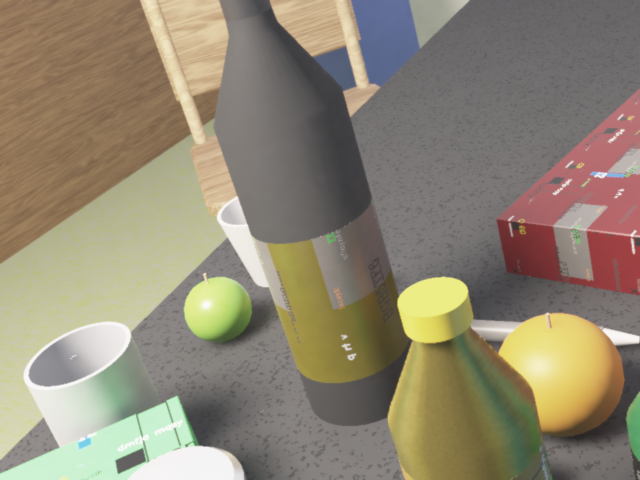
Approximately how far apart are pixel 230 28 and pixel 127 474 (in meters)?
0.279

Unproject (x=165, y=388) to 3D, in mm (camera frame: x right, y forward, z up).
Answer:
(-133, 721, -128)

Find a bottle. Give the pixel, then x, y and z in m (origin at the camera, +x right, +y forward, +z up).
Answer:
(460, 397), at (0.059, 0.352, -0.066)

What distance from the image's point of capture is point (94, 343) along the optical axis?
24.40 inches

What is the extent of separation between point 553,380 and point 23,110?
8.795 ft

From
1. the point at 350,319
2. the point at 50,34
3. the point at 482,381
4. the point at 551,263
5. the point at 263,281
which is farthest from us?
the point at 50,34

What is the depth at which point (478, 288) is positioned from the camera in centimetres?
72.5

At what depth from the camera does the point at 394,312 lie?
591mm

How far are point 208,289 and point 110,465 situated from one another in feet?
0.794

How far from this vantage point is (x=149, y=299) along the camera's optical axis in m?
2.270

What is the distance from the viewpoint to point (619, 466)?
1.664 ft

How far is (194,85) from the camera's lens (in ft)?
5.839

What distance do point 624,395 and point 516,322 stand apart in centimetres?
10.3

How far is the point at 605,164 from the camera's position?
0.743 metres

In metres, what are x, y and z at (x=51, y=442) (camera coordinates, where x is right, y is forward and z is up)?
(-0.223, 0.696, -0.169)

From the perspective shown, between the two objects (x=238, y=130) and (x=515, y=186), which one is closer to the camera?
(x=238, y=130)

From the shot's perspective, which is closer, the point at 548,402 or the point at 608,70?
the point at 548,402

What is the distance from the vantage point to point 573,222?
0.669 metres
